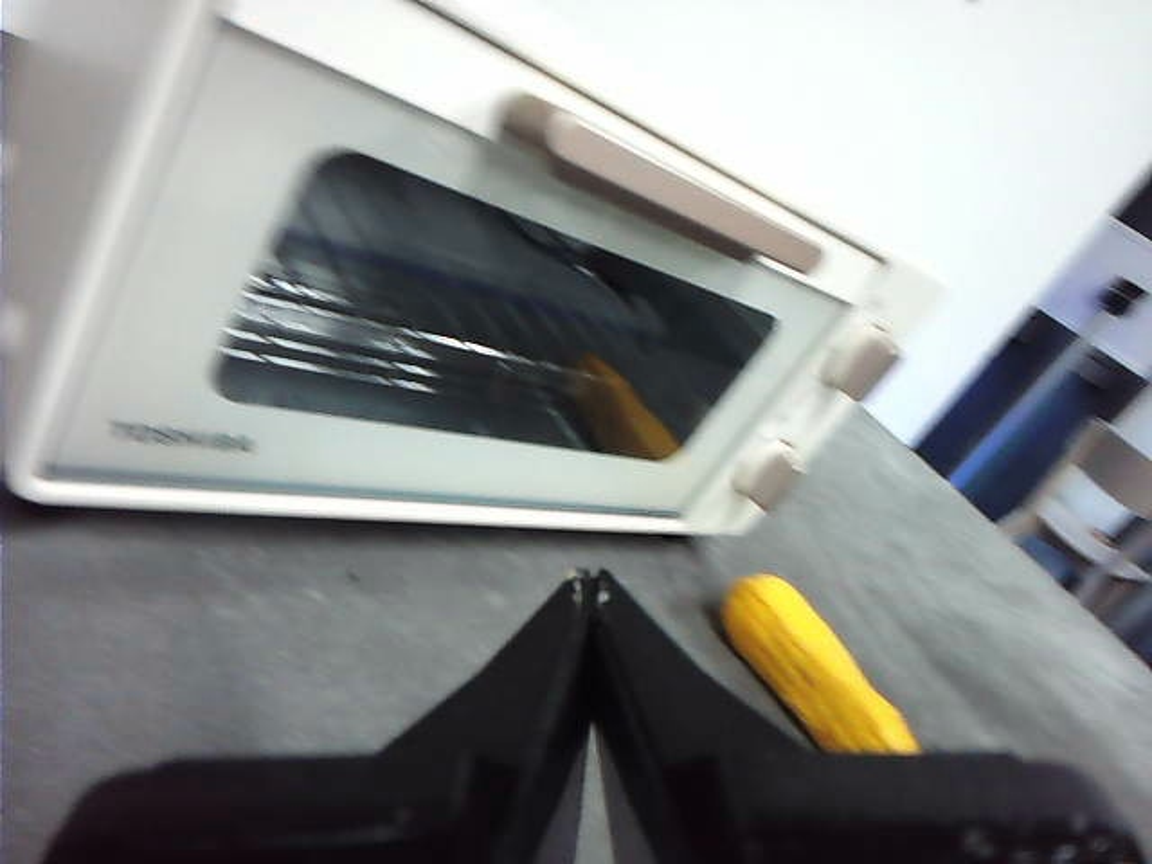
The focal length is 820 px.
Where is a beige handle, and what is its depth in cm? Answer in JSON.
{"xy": [589, 157], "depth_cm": 21.6}
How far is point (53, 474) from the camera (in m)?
0.23
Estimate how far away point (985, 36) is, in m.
0.97
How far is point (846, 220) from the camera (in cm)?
32.9
